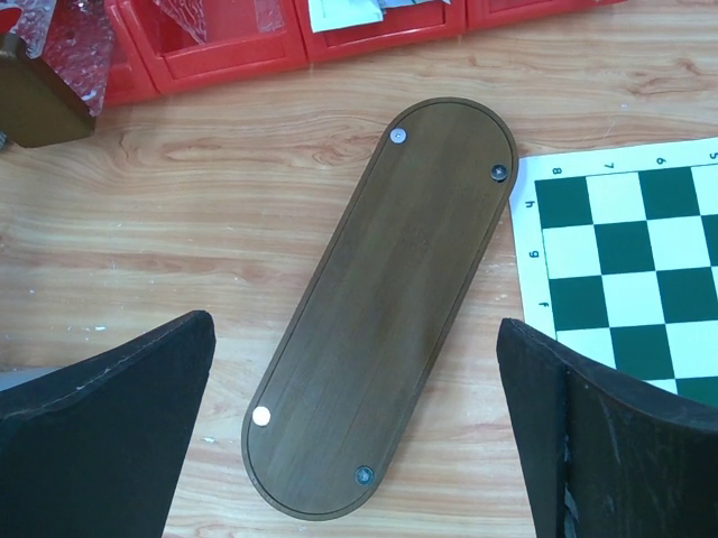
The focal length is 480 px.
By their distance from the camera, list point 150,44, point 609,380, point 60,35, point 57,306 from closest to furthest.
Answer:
1. point 609,380
2. point 60,35
3. point 150,44
4. point 57,306

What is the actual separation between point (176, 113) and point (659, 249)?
1.277ft

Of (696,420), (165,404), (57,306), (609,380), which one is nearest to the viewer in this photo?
(696,420)

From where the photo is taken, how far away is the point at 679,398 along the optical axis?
0.268 feet

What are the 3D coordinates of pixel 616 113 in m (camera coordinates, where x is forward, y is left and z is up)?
(0.353, -0.194, 0.117)

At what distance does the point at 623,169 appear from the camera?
34.5 centimetres

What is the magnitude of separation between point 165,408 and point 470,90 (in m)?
0.337

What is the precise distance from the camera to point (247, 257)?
374mm

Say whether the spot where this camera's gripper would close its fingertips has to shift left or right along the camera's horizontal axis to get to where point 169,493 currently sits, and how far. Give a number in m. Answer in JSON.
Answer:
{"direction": "left", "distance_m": 0.045}

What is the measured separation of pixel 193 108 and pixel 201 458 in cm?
27.8

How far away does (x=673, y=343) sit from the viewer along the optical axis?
0.319 meters

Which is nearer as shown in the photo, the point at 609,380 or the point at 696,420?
the point at 696,420

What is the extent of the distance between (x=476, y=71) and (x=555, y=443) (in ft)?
1.118

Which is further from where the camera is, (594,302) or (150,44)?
(150,44)

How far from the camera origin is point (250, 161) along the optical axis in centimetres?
38.8

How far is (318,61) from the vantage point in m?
0.371

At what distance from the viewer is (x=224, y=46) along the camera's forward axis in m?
0.359

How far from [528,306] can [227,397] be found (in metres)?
0.228

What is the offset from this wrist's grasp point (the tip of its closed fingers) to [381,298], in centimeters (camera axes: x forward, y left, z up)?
(17.8, -1.8, -0.3)

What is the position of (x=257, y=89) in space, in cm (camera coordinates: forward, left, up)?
(39.9, 8.4, 14.9)

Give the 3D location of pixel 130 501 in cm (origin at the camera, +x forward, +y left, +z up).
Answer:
(10.1, 4.8, -4.9)

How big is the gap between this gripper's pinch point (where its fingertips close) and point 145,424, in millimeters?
64

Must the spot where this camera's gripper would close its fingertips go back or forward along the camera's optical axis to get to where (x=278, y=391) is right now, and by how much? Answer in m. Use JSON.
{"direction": "forward", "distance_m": 0.176}

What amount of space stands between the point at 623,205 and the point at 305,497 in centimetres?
29.8

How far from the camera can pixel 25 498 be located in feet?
0.234

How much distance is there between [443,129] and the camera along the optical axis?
34.2cm
